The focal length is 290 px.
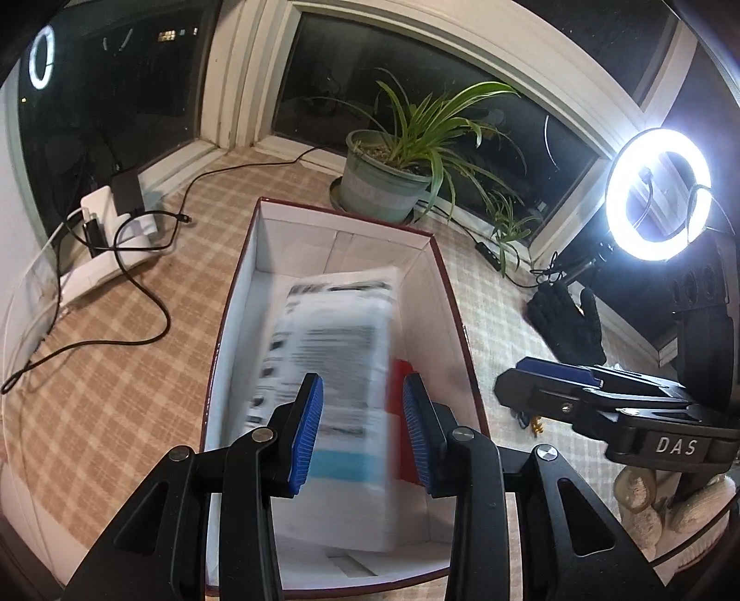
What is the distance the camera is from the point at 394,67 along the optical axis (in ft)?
1.146

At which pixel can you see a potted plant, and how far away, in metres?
(393,185), 0.359 metres

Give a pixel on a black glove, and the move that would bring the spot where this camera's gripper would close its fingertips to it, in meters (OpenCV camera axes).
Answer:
(567, 324), offset (0.357, -0.007, 0.277)

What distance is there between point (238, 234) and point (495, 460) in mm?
362

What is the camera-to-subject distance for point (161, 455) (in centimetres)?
16.9

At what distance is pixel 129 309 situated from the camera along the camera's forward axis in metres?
0.224

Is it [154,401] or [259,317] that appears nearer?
[154,401]

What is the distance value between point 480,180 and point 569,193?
0.718ft

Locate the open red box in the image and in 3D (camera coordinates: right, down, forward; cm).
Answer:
(456,319), at (7.9, 1.0, 23.2)

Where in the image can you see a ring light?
[659, 194]

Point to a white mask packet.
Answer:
(333, 361)

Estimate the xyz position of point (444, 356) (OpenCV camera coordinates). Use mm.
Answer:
(70, 42, 238)

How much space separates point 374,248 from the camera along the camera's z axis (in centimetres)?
29.5

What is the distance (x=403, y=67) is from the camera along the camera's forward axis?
345mm

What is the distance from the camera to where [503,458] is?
69mm

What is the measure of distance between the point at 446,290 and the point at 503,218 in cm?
28.1

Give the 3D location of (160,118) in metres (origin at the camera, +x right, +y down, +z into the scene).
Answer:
(-0.326, -0.306, 0.293)

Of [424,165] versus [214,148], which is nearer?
[424,165]

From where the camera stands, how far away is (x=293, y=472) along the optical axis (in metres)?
0.069

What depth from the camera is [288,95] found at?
1.386 feet

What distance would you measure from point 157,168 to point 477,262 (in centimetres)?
57.4

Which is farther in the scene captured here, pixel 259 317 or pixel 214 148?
pixel 214 148
